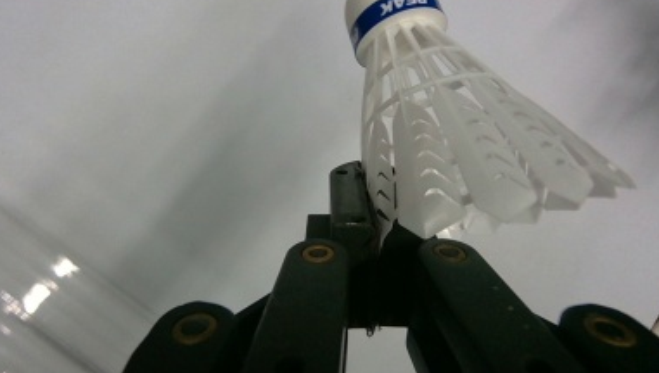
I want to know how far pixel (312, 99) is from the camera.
About 9.7 in.
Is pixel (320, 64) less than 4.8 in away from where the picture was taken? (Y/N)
N.
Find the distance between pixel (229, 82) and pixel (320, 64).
About 2.4 in.
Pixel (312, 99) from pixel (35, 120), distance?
About 6.7 in.
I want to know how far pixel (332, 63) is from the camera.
About 9.8 in.
